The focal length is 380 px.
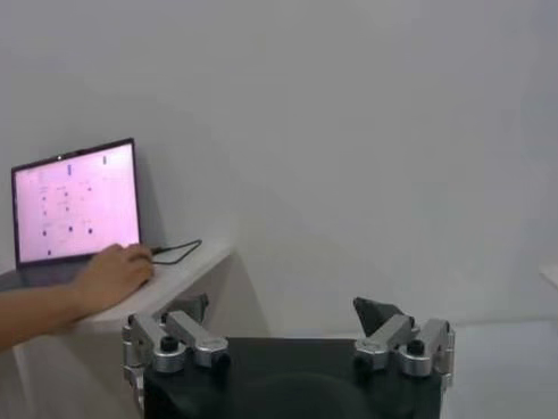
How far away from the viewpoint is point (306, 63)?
0.699 m

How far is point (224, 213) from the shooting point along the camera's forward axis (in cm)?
78.2

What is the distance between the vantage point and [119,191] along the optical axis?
794 millimetres

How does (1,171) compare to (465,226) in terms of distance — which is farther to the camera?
(1,171)

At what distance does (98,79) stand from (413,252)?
2.490 ft

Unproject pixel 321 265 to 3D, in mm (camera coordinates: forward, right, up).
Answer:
(739, 82, -111)

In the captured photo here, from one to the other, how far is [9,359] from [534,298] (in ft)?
3.524

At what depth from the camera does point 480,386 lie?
0.499 m

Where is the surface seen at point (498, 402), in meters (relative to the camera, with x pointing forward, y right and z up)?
(0.463, 0.270, -0.237)

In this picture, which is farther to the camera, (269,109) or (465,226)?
(269,109)

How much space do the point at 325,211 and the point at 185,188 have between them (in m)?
0.304

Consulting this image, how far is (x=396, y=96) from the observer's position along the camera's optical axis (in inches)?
26.09

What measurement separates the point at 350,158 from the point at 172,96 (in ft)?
1.290

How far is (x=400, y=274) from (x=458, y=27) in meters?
0.429

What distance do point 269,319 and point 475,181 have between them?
18.47 inches

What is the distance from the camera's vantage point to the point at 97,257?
54.3cm

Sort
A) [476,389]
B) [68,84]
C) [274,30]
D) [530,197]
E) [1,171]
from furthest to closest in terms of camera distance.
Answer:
1. [1,171]
2. [68,84]
3. [274,30]
4. [530,197]
5. [476,389]

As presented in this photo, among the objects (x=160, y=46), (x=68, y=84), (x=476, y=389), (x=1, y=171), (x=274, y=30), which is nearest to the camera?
(x=476, y=389)

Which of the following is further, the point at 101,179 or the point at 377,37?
the point at 101,179

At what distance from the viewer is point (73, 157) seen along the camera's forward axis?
84.3cm

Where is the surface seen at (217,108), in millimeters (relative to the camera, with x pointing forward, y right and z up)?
(759, -125, 203)

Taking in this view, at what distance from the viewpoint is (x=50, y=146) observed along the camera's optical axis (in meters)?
0.887

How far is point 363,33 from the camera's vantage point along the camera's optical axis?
2.181 feet
